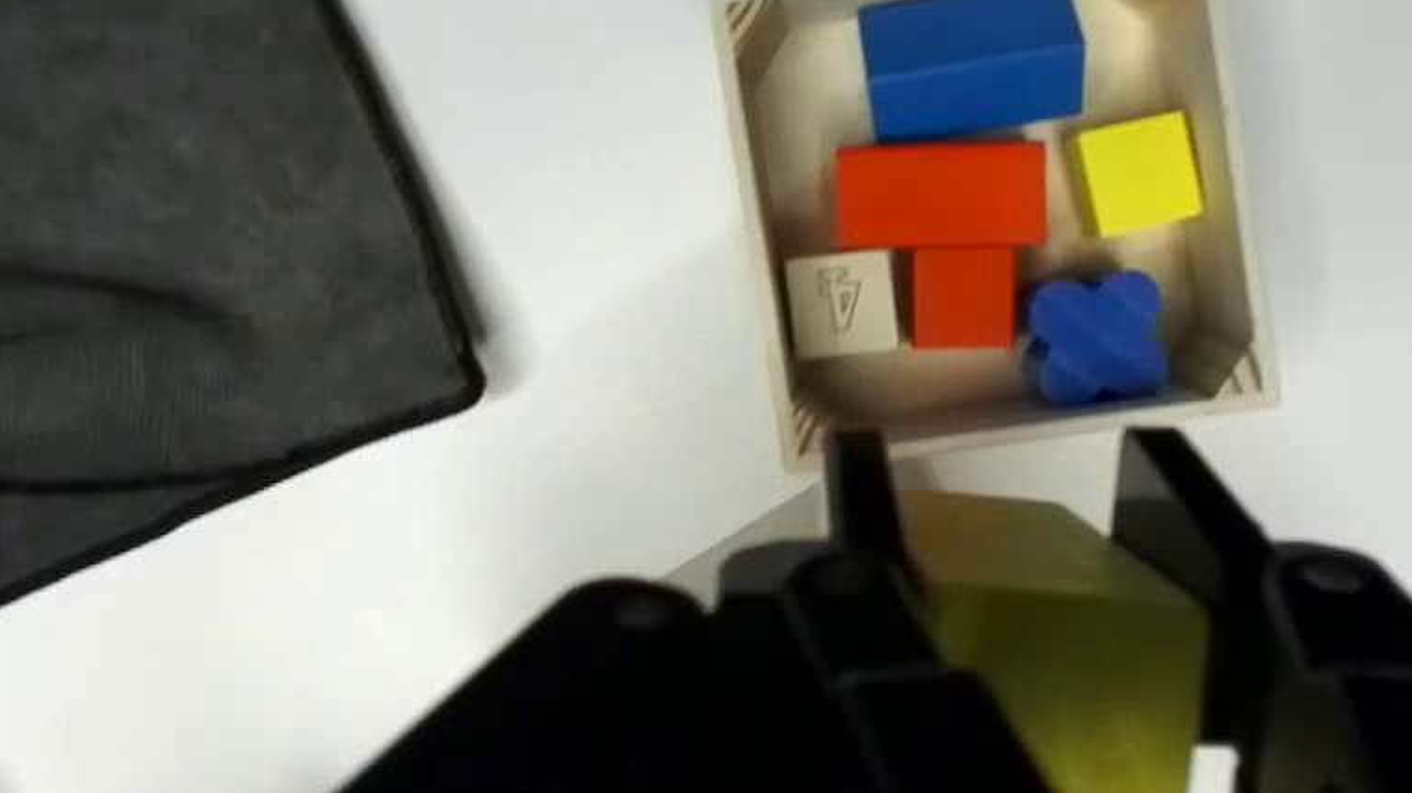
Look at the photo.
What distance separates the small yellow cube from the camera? 38.7 cm
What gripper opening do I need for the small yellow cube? 3.4 cm
